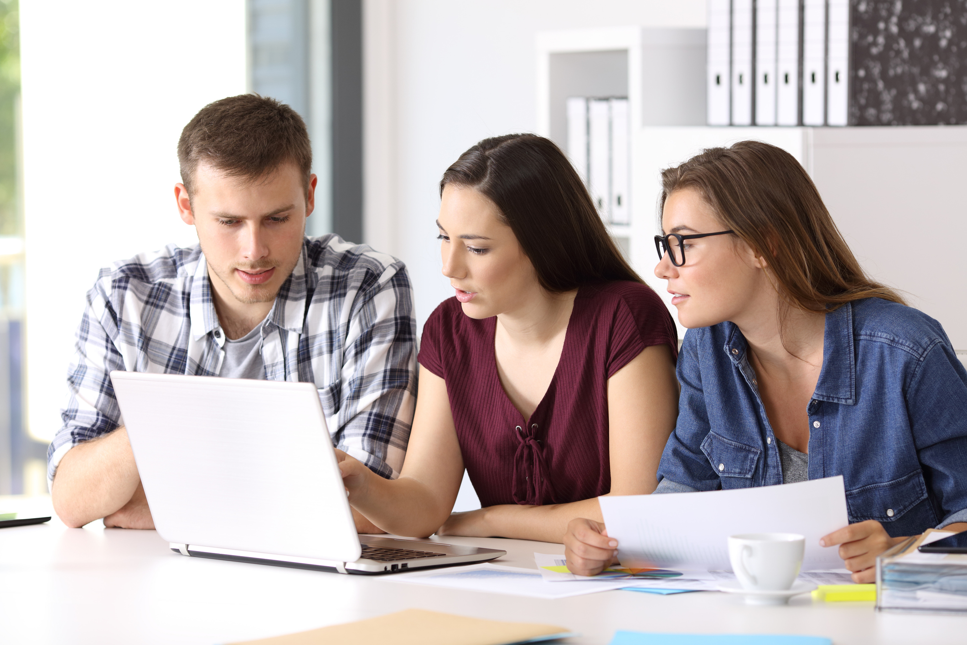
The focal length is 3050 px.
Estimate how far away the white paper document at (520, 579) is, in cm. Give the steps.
Opposite edges: (384, 578), (627, 585)
Real size ≈ 36.7 cm
Size in the image = √((627 - 384)² + (585 - 578)²) = 243 px
Depth = focal length × real size / size in the image = 3050 × 36.7 / 243 = 460.6 cm
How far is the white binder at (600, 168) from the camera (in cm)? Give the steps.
Opposite edges: (602, 99), (602, 220)
Real size ≈ 24.4 cm
Size in the image = 220 - 99 = 121 px
Depth = focal length × real size / size in the image = 3050 × 24.4 / 121 = 615.0 cm
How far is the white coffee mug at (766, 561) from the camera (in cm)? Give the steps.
Opposite edges: (728, 555), (804, 555)
Real size ≈ 11.0 cm
Size in the image = 804 - 728 = 76 px
Depth = focal length × real size / size in the image = 3050 × 11.0 / 76 = 441.4 cm
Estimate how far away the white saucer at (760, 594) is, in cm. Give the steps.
Opposite edges: (718, 588), (816, 588)
Real size ≈ 14.3 cm
Size in the image = 816 - 718 = 98 px
Depth = focal length × real size / size in the image = 3050 × 14.3 / 98 = 445.1 cm
